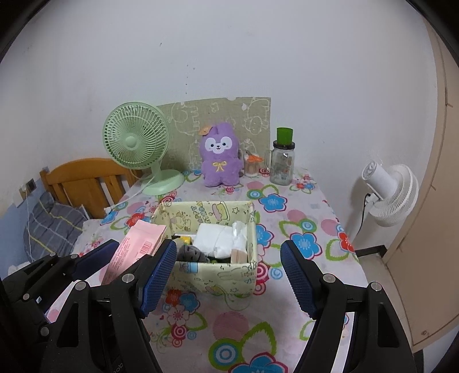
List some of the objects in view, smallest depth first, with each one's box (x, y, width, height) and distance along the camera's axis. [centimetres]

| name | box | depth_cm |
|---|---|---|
| dark gray plush toy | [173, 238, 37, 25] | 26.3 |
| white tissue pack | [193, 221, 54, 38] | 30.8 |
| green desk fan | [103, 102, 81, 94] | 41.7 |
| glass jar | [269, 141, 26, 45] | 52.3 |
| purple plush toy | [200, 123, 43, 64] | 56.0 |

